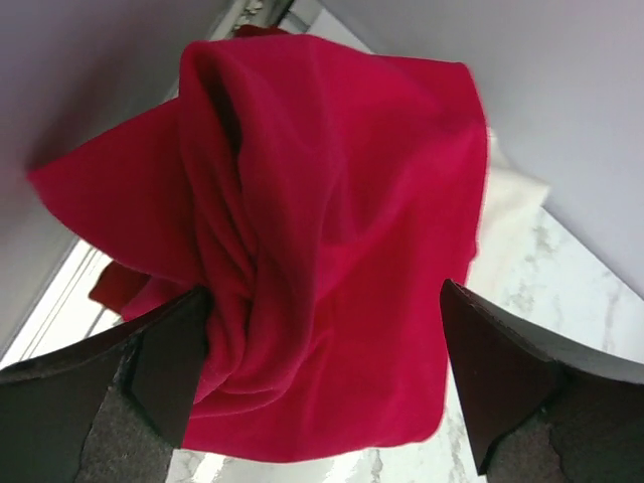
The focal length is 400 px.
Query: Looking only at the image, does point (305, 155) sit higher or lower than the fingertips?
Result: Higher.
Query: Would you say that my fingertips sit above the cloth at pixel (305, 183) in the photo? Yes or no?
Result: No.
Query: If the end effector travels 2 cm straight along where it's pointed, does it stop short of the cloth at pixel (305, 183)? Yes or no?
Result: No.
